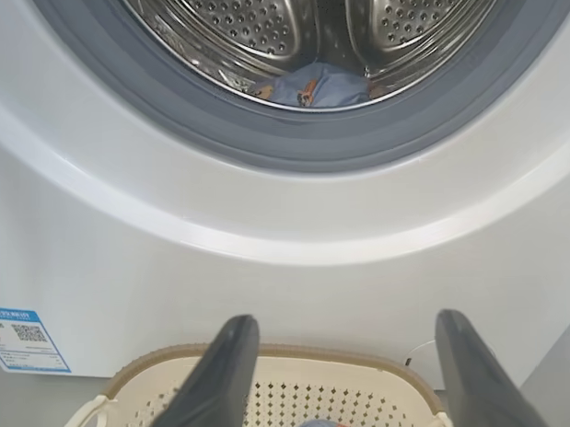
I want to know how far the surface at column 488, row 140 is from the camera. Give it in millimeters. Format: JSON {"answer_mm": 303}
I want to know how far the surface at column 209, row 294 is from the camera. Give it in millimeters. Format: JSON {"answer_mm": 396}
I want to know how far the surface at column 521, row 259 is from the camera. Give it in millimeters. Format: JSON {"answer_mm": 348}
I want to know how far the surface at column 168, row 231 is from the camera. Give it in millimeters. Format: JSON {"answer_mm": 358}
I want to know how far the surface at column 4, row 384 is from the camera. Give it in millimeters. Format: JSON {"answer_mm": 514}
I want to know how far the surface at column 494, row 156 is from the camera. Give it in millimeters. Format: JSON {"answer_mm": 308}
